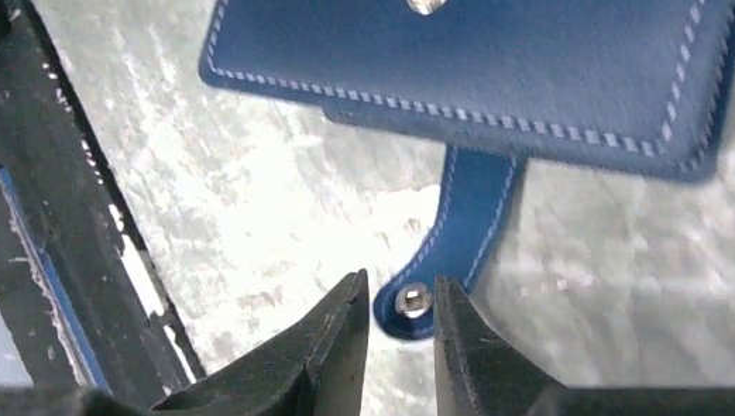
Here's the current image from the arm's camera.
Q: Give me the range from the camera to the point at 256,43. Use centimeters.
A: About 13.1 centimeters
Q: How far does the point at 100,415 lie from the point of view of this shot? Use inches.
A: About 1.6 inches
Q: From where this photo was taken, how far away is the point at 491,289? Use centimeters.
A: About 16.5 centimeters
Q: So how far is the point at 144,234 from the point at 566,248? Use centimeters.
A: About 16.8 centimeters
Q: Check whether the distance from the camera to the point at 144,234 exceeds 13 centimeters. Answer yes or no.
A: Yes
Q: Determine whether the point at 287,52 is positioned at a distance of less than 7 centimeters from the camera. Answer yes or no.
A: No
